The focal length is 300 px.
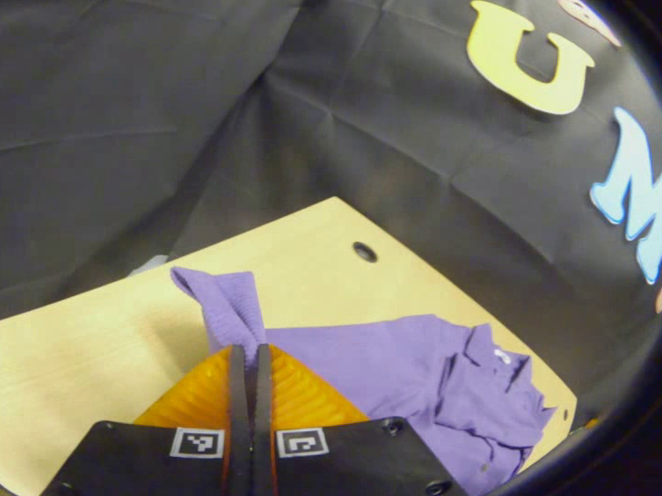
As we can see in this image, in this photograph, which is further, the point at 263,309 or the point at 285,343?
the point at 263,309

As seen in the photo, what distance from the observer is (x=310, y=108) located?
0.730m

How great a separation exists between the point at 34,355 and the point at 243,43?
0.942m

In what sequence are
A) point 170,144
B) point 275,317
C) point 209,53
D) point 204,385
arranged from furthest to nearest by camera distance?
point 170,144 > point 209,53 > point 275,317 > point 204,385

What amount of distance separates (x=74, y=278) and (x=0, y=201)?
0.439 meters

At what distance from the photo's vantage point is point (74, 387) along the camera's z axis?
14.0cm

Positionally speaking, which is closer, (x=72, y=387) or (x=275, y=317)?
(x=72, y=387)

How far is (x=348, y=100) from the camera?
67.6 cm

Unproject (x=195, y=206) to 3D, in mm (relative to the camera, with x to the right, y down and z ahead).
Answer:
(-504, -177, 1002)

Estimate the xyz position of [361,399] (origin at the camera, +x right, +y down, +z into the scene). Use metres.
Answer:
(0.042, 0.173, 0.261)

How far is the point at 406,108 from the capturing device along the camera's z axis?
2.047 ft

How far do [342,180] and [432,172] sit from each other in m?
0.241

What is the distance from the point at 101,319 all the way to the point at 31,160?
0.544 meters

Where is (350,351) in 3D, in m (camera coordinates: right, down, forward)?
(0.028, 0.131, 0.313)

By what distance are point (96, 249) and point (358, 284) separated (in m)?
0.799

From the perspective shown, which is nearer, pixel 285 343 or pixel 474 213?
pixel 285 343

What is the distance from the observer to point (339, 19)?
582mm

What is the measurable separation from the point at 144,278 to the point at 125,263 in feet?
2.619

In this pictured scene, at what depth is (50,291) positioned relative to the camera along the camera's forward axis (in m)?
0.604

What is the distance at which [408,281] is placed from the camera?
0.596m

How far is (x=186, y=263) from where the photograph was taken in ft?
1.068

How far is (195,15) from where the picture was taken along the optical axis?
444 mm

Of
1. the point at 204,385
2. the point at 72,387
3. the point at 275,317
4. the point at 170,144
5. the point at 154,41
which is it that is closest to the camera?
the point at 204,385
